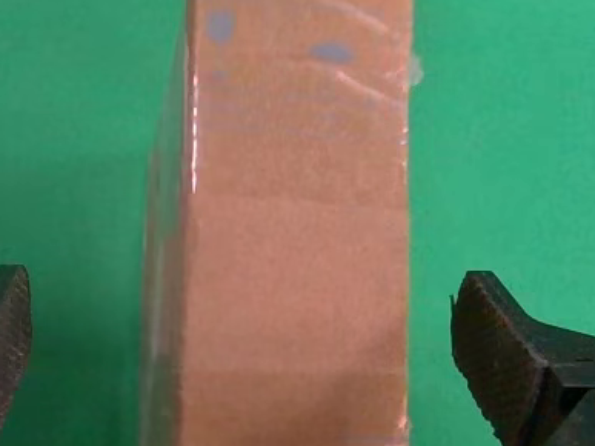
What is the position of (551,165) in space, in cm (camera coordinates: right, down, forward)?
(13.3, -3.0, 37.9)

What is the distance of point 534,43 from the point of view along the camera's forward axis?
15.31 inches

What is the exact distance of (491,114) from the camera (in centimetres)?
37.7

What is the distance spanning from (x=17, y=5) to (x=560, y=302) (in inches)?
12.48

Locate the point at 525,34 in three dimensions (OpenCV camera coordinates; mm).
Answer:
(122, -102, 388)

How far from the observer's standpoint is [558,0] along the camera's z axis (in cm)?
39.6

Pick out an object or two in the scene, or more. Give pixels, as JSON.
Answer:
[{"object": "box", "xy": [294, 228]}]

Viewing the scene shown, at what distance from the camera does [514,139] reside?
37.8 cm

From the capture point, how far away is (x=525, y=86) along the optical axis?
15.10 inches

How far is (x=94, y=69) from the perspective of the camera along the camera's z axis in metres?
0.33

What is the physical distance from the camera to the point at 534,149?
0.38 meters

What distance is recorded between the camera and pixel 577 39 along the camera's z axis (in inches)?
15.52
